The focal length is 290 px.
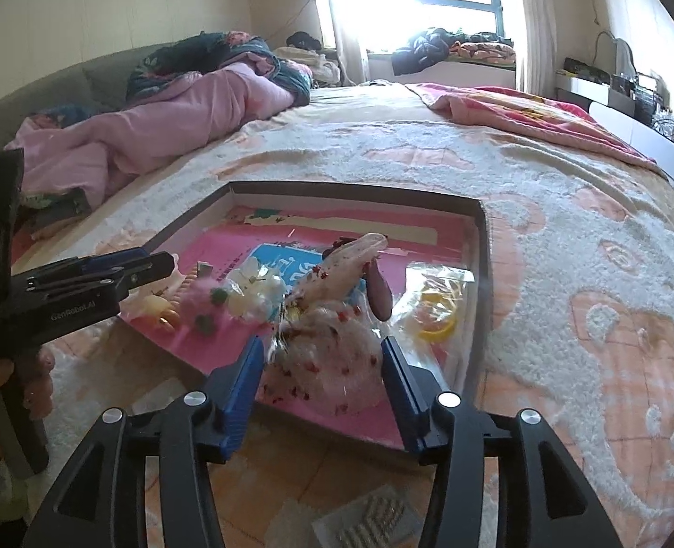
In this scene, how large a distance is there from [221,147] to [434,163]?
0.49 metres

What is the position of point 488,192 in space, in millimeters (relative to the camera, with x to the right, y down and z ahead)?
(199, -106, 333)

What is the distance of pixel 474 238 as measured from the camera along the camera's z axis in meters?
0.24

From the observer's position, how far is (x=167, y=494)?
0.04 metres

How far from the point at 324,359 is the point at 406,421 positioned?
0.05 m

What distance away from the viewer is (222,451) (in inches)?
2.35

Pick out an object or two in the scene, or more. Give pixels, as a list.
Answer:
- shallow brown-rimmed box (479, 263)

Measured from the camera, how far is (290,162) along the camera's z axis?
1.555 feet

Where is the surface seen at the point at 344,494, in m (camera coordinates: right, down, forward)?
(0.006, 0.108, 0.112)

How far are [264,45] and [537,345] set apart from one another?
1.48m

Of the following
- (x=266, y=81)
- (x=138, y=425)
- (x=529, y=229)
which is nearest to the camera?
(x=138, y=425)

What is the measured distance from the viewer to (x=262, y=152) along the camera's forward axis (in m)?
0.51

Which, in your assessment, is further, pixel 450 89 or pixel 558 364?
pixel 450 89

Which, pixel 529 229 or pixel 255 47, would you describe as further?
pixel 255 47

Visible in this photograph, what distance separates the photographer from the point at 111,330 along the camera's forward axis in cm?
21.2

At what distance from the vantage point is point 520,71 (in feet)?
5.49

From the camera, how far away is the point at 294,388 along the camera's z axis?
0.12m

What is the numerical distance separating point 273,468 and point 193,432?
0.09 m
